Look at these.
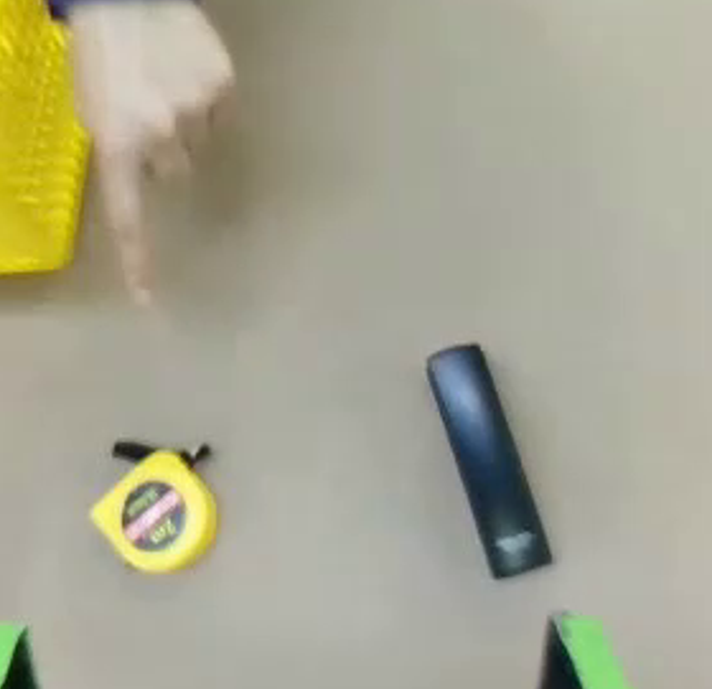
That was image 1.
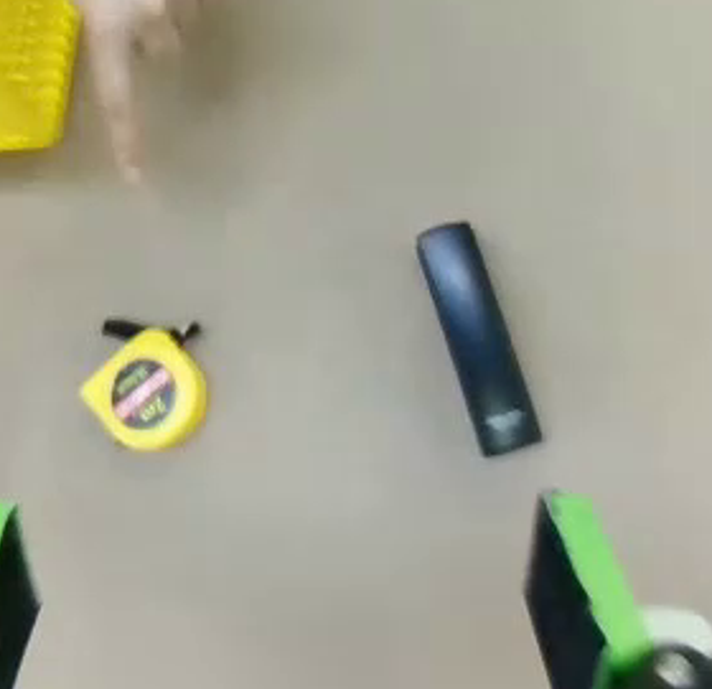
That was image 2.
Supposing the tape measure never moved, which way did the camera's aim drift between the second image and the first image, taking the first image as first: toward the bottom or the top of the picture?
the bottom
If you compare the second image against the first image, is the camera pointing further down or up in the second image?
down
